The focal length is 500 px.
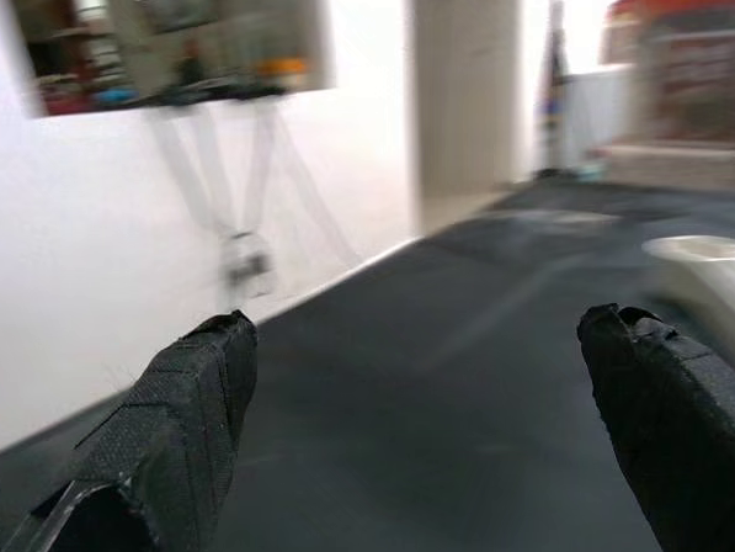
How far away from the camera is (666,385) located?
0.075 metres

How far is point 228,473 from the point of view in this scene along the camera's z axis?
0.273 ft

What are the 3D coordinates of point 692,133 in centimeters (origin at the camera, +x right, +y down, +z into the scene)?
(63.6, -27.8, 96.0)

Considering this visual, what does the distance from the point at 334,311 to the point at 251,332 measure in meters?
0.319

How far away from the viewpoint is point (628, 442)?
84 mm

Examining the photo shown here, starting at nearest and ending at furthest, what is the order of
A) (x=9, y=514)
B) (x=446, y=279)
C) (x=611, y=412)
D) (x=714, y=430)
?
(x=714, y=430) < (x=611, y=412) < (x=9, y=514) < (x=446, y=279)

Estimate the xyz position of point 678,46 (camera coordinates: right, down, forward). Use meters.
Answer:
(0.590, -0.435, 0.932)

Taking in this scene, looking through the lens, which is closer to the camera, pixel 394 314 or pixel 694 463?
pixel 694 463

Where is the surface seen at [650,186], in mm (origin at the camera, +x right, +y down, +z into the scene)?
(569, -179, 988)

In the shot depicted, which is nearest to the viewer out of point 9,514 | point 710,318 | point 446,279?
point 9,514

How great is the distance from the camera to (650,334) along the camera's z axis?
8.4 centimetres

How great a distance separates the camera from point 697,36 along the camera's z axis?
0.909 m

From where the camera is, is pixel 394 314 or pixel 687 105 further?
pixel 687 105

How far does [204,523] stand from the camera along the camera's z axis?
0.243 ft

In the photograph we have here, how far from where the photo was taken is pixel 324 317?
0.412 meters

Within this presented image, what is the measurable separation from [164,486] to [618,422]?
0.244 ft

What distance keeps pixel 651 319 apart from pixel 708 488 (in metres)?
0.032

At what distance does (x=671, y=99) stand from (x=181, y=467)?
45.40 inches

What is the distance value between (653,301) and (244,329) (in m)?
0.398

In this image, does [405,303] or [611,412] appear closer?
[611,412]

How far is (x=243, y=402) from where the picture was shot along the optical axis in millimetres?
92

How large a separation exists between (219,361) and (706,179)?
1.088 m

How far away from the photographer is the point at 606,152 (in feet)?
3.375
